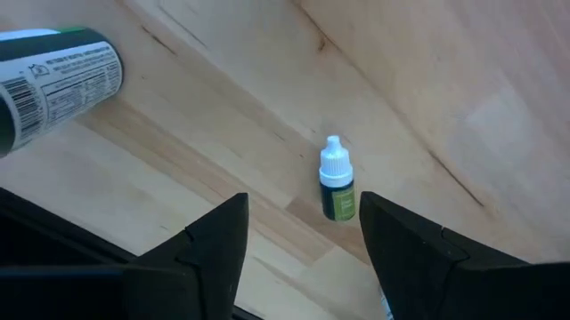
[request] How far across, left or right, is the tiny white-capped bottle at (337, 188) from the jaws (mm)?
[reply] Should be 18 mm right.
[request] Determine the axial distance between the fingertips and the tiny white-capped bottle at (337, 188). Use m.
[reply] About 0.042 m, forward only.
